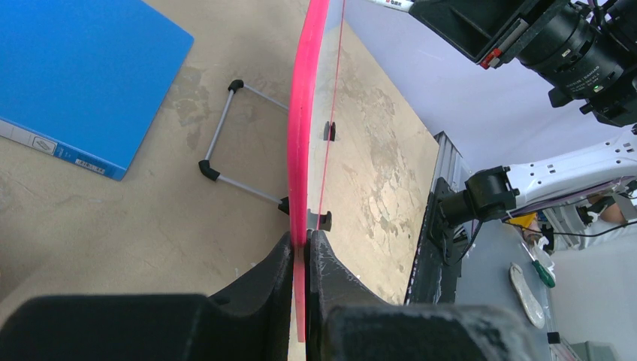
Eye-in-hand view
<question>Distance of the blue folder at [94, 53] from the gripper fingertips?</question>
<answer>Around 28.6 centimeters, I'd say.</answer>
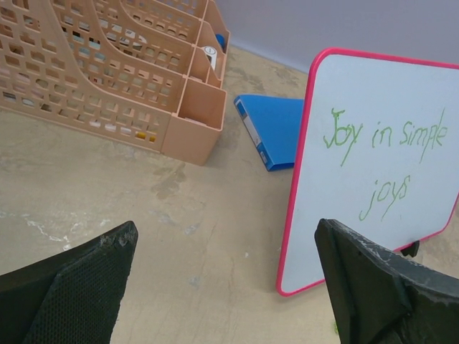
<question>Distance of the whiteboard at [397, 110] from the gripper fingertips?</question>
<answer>Around 31.4 centimeters, I'd say.</answer>
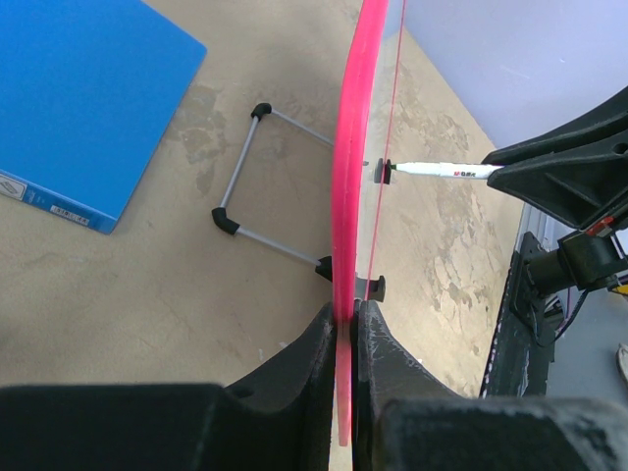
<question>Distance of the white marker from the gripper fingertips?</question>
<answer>Around 16.9 centimeters, I'd say.</answer>
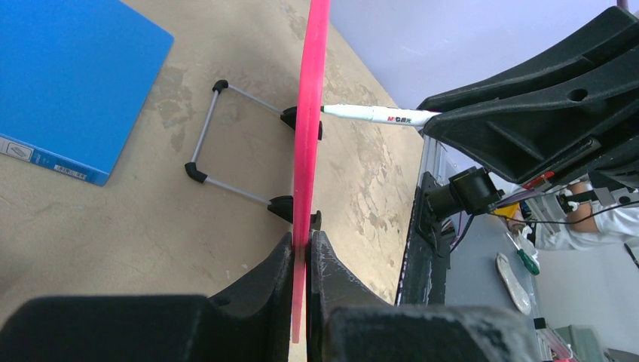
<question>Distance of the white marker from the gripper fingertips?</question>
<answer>Around 9.3 centimeters, I'd say.</answer>
